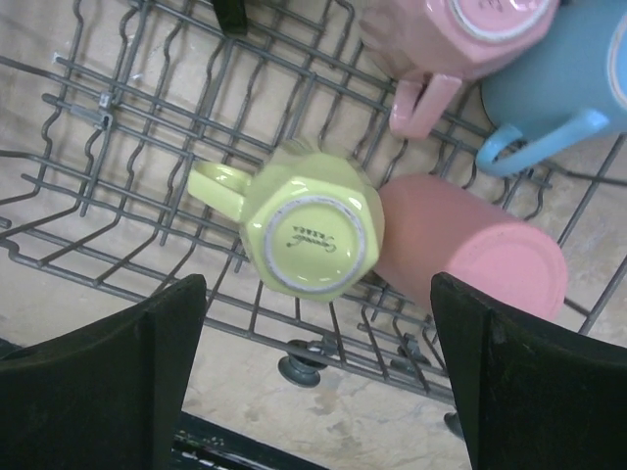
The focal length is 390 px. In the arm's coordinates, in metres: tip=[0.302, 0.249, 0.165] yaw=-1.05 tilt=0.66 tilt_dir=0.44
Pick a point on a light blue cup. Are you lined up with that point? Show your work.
Light blue cup: at (560, 97)
Where the gripper would land, going straight down: (313, 258)
Gap right in the picture: about 0.136 m
Gap up in the picture: about 0.076 m
Picture right, in the arm's axes = (cos(yaw), sin(yaw)) = (cos(-1.05), sin(-1.05)) = (0.498, -0.867)
Picture up, in the arm's axes = (-sin(yaw), cos(yaw)) = (0.867, 0.498)
Move = gap right * picture right + gap up * picture up = 0.136 * (0.498, -0.867) + 0.076 * (0.867, 0.498) = (0.134, -0.080) m
New position = tip + move = (0.302, 0.249) + (0.134, -0.080) = (0.436, 0.169) m
Distance to move = sqrt(0.134^2 + (-0.080)^2) = 0.156 m
Lined up (within 0.02 m)? 0.156 >= 0.02, so no
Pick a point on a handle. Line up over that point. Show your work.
Handle: at (418, 107)
Where the gripper would land, going straight down: (313, 258)
Gap right in the picture: about 0.062 m
Gap up in the picture: about 0.073 m
Picture right, in the arm's axes = (cos(yaw), sin(yaw)) = (cos(-1.05), sin(-1.05)) = (0.498, -0.867)
Picture up, in the arm's axes = (-sin(yaw), cos(yaw)) = (0.867, 0.498)
Move = gap right * picture right + gap up * picture up = 0.062 * (0.498, -0.867) + 0.073 * (0.867, 0.498) = (0.094, -0.017) m
New position = tip + move = (0.302, 0.249) + (0.094, -0.017) = (0.396, 0.232) m
Distance to move = sqrt(0.094^2 + (-0.017)^2) = 0.096 m
Lined up already (within 0.02 m)? 0.096 >= 0.02, so no
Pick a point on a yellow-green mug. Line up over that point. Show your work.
Yellow-green mug: at (308, 214)
Where the gripper would land, going straight down: (313, 258)
Gap right in the picture: about -0.002 m
Gap up in the picture: about 0.021 m
Picture right, in the arm's axes = (cos(yaw), sin(yaw)) = (cos(-1.05), sin(-1.05)) = (0.498, -0.867)
Picture up, in the arm's axes = (-sin(yaw), cos(yaw)) = (0.867, 0.498)
Move = gap right * picture right + gap up * picture up = -0.002 * (0.498, -0.867) + 0.021 * (0.867, 0.498) = (0.017, 0.012) m
New position = tip + move = (0.302, 0.249) + (0.017, 0.012) = (0.319, 0.261) m
Distance to move = sqrt(0.017^2 + 0.012^2) = 0.021 m
Lined up already (within 0.02 m)? 0.021 >= 0.02, so no
